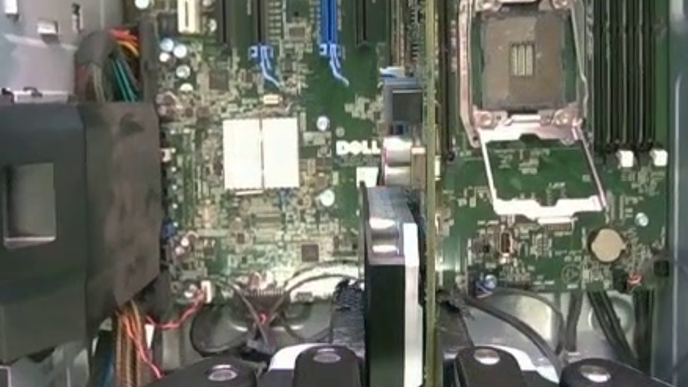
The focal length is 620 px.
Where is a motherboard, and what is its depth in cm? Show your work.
Pixel: (289, 101)
Opposite edges: (160, 43), (664, 31)
Size in pixels = √((664 − 160)² + (43 − 31)²) = 504 px
Real size ≈ 30.2 cm
Distance = focal length × real size ÷ size in pixels = 620 × 30.2 ÷ 504 = 37.2 cm
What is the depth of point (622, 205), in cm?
38.0
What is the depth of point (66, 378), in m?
0.286
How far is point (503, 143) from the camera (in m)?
0.374
